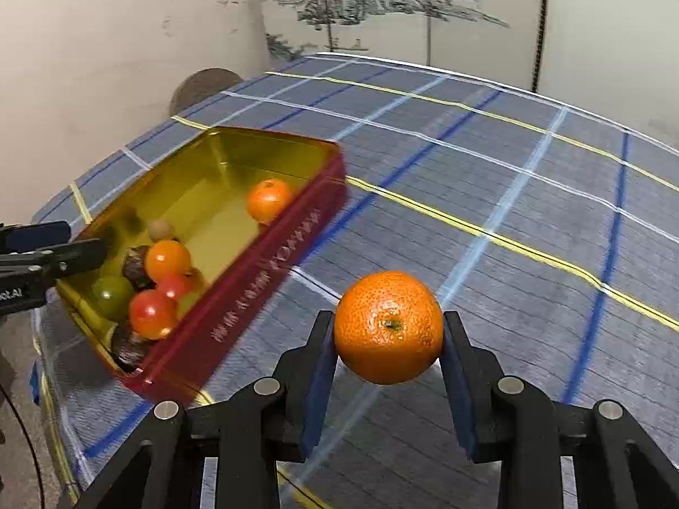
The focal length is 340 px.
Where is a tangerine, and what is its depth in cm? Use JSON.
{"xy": [388, 323], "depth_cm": 10.1}
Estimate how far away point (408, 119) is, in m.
0.416
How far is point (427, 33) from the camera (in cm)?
106.0
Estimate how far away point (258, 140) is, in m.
0.313
